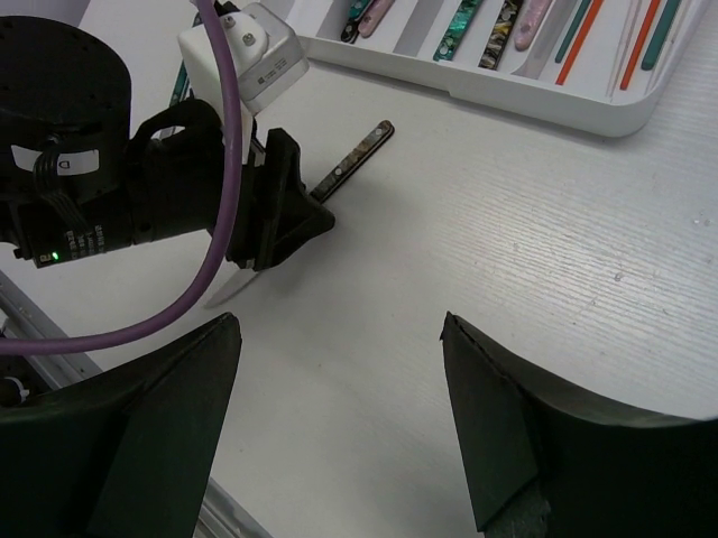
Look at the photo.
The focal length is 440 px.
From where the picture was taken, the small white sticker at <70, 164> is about 0.182 m away.
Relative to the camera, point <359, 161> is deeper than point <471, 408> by 0.250 m.
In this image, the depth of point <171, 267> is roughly 0.442 m.
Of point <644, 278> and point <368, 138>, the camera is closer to point <644, 278>.
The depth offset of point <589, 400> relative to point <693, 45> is -0.199 m.
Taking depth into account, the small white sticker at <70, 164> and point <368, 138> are 0.232 m apart.
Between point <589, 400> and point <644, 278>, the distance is 0.230 m.
